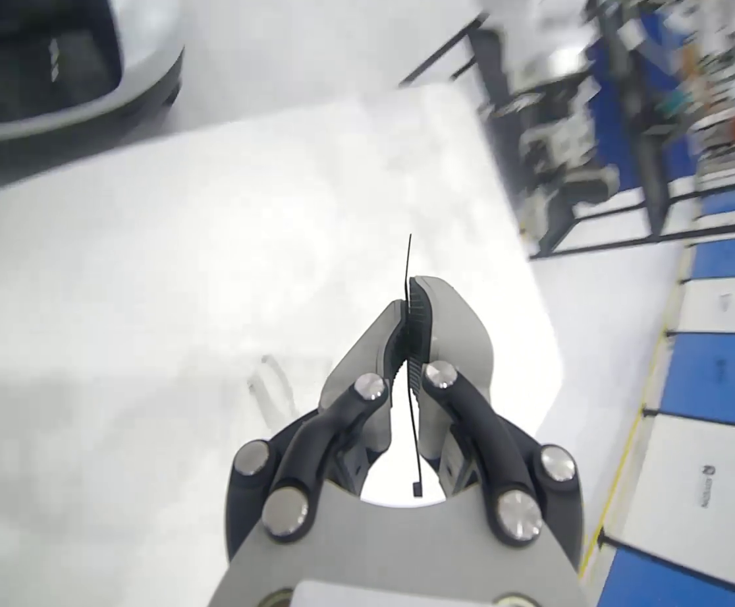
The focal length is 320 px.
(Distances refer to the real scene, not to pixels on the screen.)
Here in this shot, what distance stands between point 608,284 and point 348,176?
128.85 inches

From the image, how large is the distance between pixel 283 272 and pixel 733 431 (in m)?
4.342

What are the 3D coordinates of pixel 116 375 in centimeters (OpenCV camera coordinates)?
(-17.9, 5.1, 22.6)

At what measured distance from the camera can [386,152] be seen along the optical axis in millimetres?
370

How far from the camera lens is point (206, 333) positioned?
10.20 inches

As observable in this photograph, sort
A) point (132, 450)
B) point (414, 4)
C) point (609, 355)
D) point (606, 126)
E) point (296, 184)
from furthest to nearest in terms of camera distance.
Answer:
point (609, 355) → point (414, 4) → point (606, 126) → point (296, 184) → point (132, 450)

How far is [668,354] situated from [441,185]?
5.016 meters

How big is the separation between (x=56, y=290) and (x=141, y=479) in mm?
146

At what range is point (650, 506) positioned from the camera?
235.2 cm

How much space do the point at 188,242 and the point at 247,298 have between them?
64mm

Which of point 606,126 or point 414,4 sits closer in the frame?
point 606,126

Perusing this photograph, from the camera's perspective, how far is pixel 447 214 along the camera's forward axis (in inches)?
16.88

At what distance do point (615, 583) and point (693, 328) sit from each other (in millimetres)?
3407

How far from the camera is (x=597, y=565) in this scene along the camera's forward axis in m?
2.191

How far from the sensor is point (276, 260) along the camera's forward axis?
293mm

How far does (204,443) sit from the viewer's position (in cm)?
25.5

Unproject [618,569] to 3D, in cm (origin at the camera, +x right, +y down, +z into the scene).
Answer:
(193.0, 206.6, 208.6)

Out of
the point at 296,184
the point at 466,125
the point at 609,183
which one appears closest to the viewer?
the point at 296,184

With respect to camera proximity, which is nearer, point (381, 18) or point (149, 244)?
point (149, 244)

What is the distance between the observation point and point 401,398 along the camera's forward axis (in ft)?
1.215

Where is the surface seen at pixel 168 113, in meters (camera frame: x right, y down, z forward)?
(-0.545, -0.519, 0.847)

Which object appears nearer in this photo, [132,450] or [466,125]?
[132,450]

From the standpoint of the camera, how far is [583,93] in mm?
268
